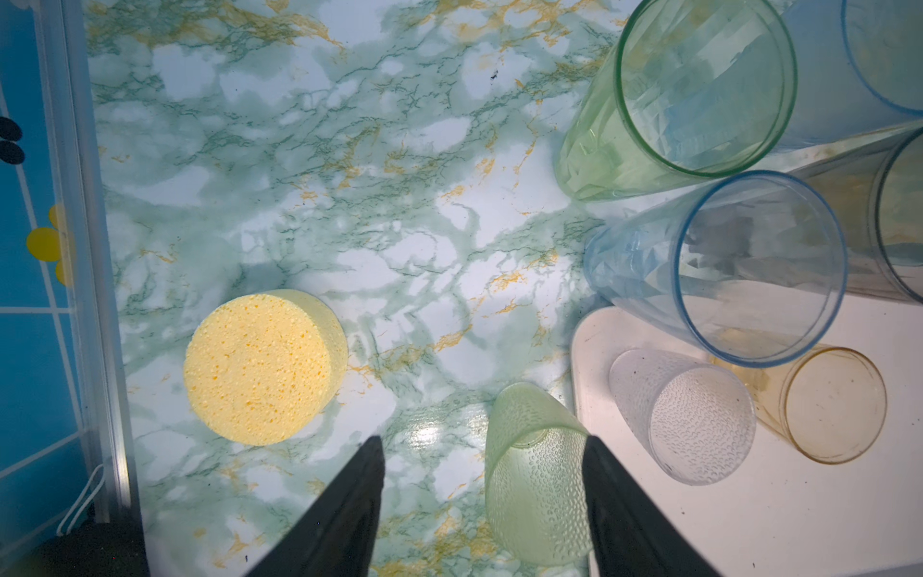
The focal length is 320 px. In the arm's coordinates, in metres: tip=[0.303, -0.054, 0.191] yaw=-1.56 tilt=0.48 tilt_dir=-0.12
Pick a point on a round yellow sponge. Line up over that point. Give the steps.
Round yellow sponge: pixel (264, 367)
Going straight down, the gripper lands at: (462, 333)
Offset right in the picture ≈ -0.144 m
Offset up in the picture ≈ -0.016 m
Picture right, in the arm's axes = (cos(yaw), sin(yaw)) = (cos(-1.56), sin(-1.56)) = (0.011, -1.000)
Picture up, in the arm's axes = (-sin(yaw), cos(yaw)) = (1.000, 0.011)
Move = offset right × picture right + offset up × picture up = -0.144 × (0.011, -1.000) + (-0.016) × (1.000, 0.011) = (-0.018, 0.144) m
Target = tip + move = (0.303, -0.054) + (-0.018, 0.144) = (0.285, 0.090) m
Distance to move = √((-0.018)² + 0.144²) = 0.145 m
Lined up to begin with (within 0.02 m)? 0.145 ≥ 0.02, so no
